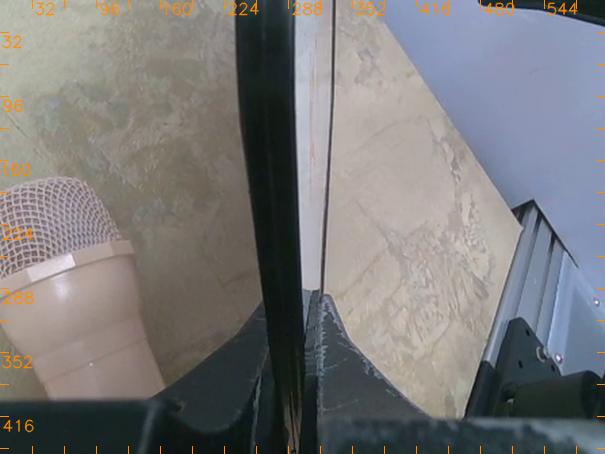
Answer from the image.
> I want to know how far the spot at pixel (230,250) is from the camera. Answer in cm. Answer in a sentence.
I'd say 27.4 cm.
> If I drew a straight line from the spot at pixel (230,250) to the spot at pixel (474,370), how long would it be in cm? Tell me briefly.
approx 21.9 cm
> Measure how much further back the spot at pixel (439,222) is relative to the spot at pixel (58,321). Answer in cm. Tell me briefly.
Close to 26.8 cm.
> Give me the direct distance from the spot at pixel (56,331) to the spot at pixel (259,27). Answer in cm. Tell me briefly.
Best guess: 13.5 cm.
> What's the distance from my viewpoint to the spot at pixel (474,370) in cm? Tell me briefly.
Close to 38.4 cm.
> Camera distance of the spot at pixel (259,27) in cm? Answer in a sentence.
The spot at pixel (259,27) sits about 6.5 cm away.
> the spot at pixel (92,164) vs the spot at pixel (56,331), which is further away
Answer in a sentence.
The spot at pixel (92,164), it's more distant.
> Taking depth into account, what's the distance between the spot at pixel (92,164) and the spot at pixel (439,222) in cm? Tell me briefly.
Just about 28.5 cm.
